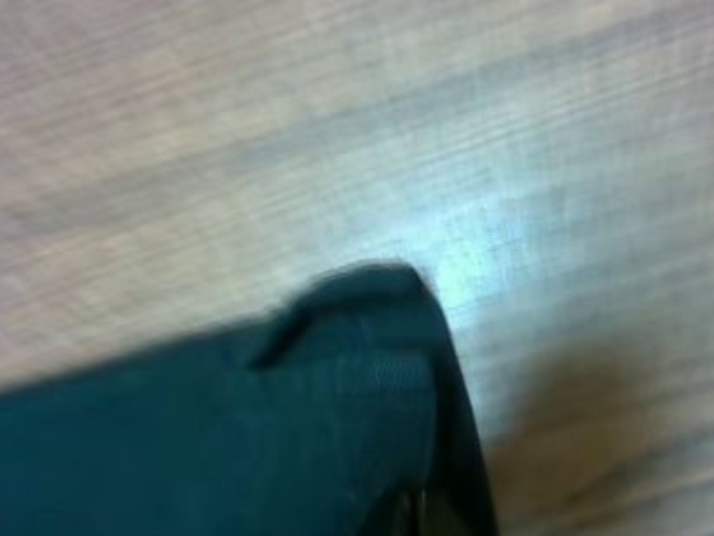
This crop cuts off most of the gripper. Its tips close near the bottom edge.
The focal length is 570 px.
the black cloth near (140, 494) forward separation from the fingertips along the approach axis = 3.0 cm.
lateral gap from the jaws to the black cloth near (140, 494) = 6.4 cm to the left.
